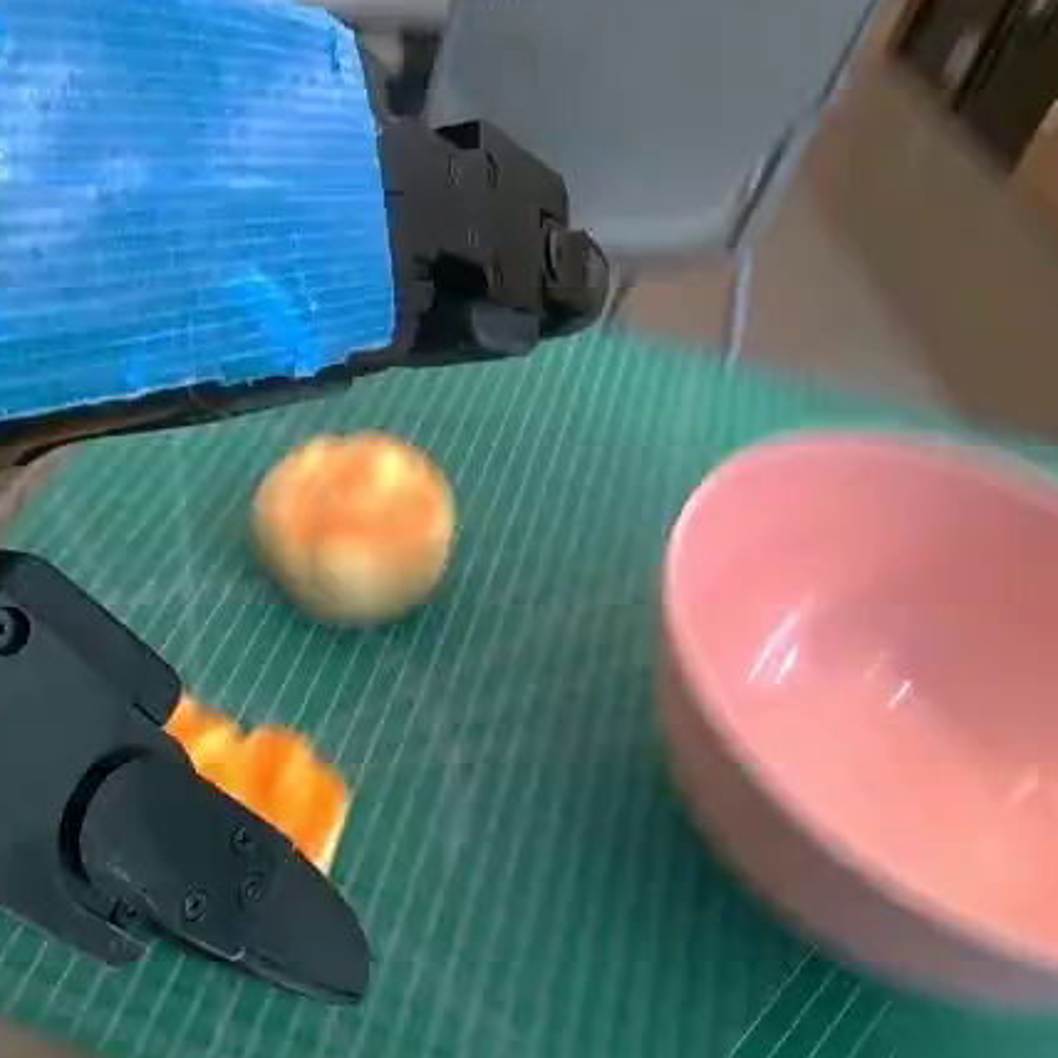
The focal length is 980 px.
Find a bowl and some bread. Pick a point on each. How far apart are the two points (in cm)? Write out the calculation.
Bowl: pixel (930, 662), depth ≈ 37.7 cm
Bread: pixel (358, 506), depth ≈ 36.2 cm
Gap in the image plane ≈ 23.1 cm
Depth gap = 37.7 − 36.2 = 1.5 cm
Distance = √(gap in the image plane² + depth gap²) = √(23.1² + 1.5²) = 23.1 cm
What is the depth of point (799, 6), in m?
0.929
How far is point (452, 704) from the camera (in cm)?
36.0
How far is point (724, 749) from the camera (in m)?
0.254
